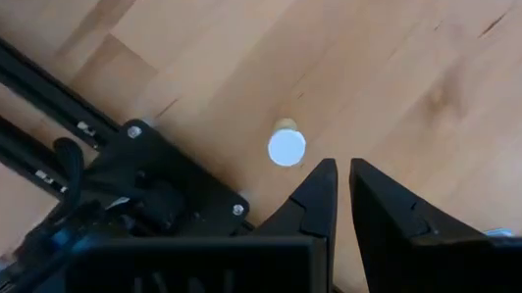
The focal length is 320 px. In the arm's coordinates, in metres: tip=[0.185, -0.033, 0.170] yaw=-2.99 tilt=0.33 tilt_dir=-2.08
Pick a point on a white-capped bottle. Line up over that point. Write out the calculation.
White-capped bottle: at (287, 147)
Where the gripper would land: (291, 133)
Error right in the picture: about -0.002 m
Error up in the picture: about -0.010 m
Picture right, in the arm's axes = (cos(yaw), sin(yaw)) = (cos(-2.99), sin(-2.99)) = (-0.989, -0.151)
Picture up, in the arm's axes = (-sin(yaw), cos(yaw)) = (0.151, -0.989)
Move = error right * picture right + error up * picture up = -0.002 * (-0.989, -0.151) + (-0.010) * (0.151, -0.989) = (0.000, 0.010) m
Goal = tip + move = (0.185, -0.033) + (0.000, 0.010) = (0.185, -0.023) m
Distance to move = sqrt(0.000^2 + 0.010^2) = 0.010 m
Lined up before the move (within 0.02 m)? 0.010 < 0.02, so yes
